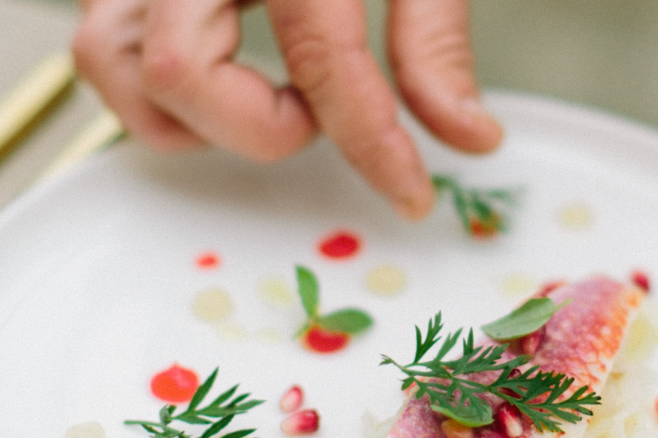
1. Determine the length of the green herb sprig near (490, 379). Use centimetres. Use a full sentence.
The span of the green herb sprig near (490, 379) along its longest direction is 6 centimetres.
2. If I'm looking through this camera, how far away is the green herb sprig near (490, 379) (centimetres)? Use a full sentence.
The camera is separated from the green herb sprig near (490, 379) by 59 centimetres.
